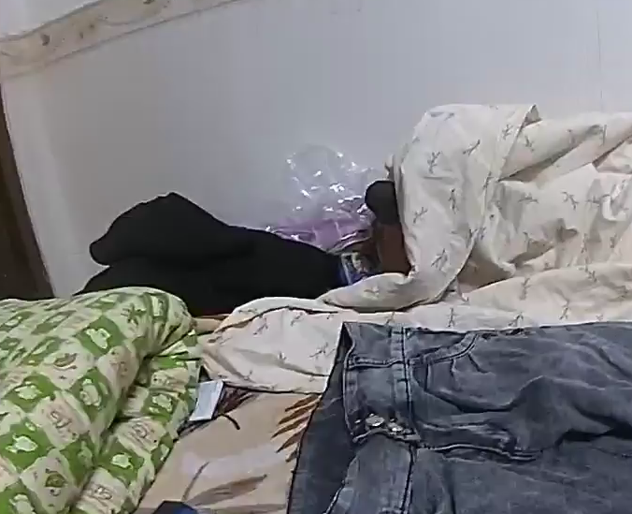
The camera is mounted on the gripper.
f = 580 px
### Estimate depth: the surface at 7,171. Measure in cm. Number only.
115.5

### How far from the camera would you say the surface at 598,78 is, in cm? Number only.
86.4

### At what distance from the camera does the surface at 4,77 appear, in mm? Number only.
1125

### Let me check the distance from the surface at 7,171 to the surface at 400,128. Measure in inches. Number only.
34.0

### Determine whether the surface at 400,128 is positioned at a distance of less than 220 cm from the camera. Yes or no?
Yes.

